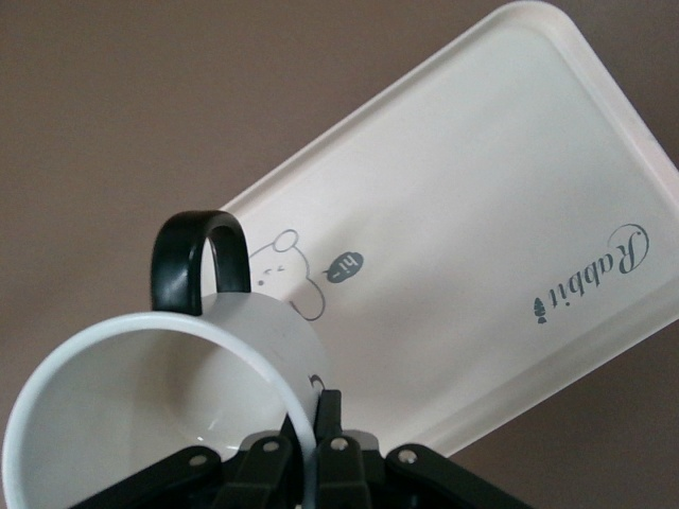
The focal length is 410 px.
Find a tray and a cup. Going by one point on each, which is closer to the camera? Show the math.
Tray: at (472, 239), depth ≈ 27.1 cm
Cup: at (208, 371), depth ≈ 19.5 cm
Depths: 19.5 < 27.1
Closer: cup
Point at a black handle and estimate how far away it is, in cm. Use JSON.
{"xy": [183, 235], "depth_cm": 13.0}
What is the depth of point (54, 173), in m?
0.302
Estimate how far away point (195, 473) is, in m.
0.105
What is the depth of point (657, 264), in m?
0.259
